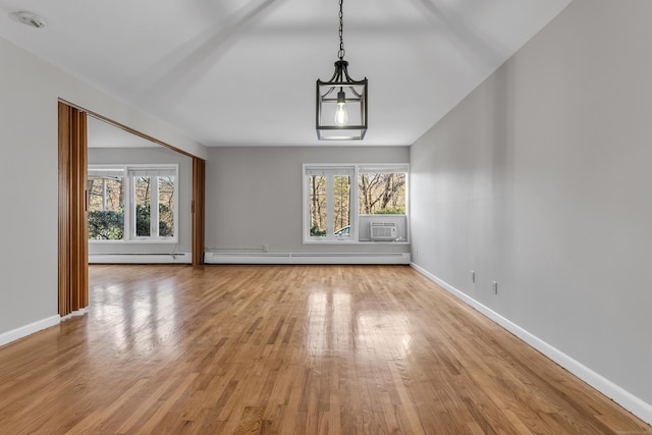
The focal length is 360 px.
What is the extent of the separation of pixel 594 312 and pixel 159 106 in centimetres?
536

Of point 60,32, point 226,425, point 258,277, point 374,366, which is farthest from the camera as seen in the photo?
point 258,277

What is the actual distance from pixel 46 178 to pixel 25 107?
0.67 metres

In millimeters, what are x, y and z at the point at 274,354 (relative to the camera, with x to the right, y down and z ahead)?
(-390, 1035, 2750)

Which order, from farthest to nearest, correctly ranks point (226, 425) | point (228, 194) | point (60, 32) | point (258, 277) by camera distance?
1. point (228, 194)
2. point (258, 277)
3. point (60, 32)
4. point (226, 425)

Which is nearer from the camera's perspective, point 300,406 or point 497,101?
point 300,406

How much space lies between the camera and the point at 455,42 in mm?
3201

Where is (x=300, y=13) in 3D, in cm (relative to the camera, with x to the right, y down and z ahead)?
(-20, -155, 276)

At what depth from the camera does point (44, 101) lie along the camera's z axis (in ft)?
11.6

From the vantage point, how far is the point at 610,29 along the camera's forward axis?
2.17 m

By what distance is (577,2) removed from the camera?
2.48 m

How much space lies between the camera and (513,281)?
10.9 feet

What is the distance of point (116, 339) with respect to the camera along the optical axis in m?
3.10

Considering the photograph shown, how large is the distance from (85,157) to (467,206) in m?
4.53

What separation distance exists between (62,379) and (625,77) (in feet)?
12.7

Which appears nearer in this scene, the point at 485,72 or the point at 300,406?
the point at 300,406

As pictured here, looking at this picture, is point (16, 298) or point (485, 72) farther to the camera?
point (485, 72)

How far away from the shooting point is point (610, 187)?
2.16 meters

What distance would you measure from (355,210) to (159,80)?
4.81 metres

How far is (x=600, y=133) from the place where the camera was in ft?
7.37

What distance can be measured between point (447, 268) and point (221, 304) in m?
3.15

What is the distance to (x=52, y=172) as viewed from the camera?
363cm

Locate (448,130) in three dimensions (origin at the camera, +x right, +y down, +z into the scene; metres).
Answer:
(1.78, -1.26, 5.27)
